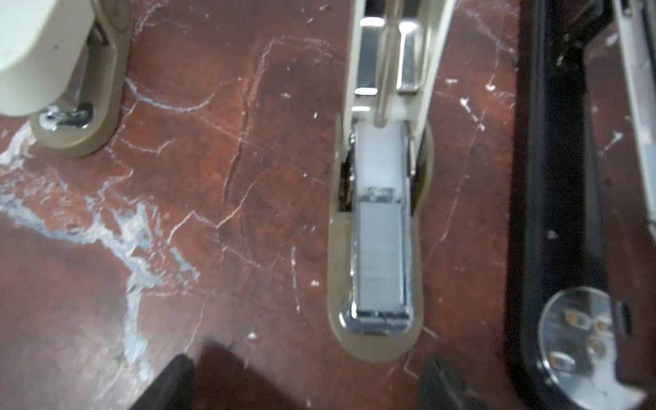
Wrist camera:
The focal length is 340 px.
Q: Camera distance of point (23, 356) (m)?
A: About 0.100 metres from the camera.
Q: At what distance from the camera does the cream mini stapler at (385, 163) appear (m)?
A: About 0.099 metres from the camera.
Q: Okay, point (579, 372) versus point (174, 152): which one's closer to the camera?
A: Point (579, 372) is the nearer one.
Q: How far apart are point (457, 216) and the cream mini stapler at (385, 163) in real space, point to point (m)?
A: Roughly 0.035 metres.
